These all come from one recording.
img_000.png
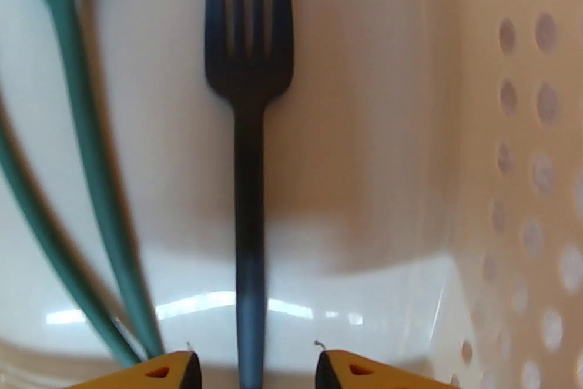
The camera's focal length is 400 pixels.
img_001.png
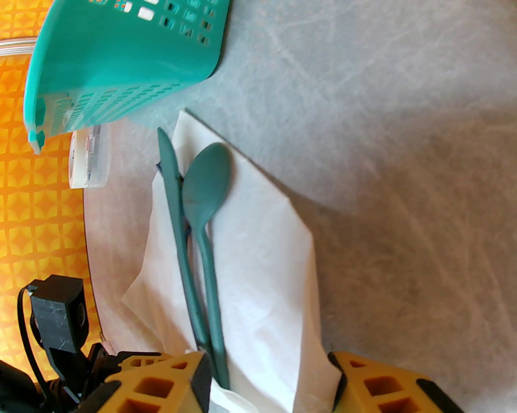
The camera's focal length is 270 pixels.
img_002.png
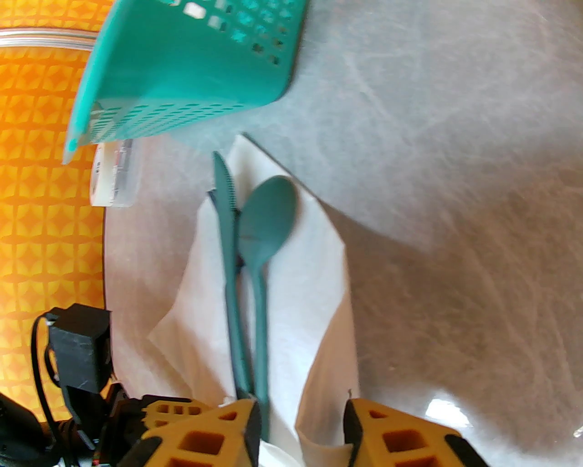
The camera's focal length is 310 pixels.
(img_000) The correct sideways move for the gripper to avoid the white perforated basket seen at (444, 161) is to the left.
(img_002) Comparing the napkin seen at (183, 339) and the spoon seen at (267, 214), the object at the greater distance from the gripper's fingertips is the napkin.
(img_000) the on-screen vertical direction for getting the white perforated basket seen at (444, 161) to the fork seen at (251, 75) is up
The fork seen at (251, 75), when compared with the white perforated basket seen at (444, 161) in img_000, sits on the left.
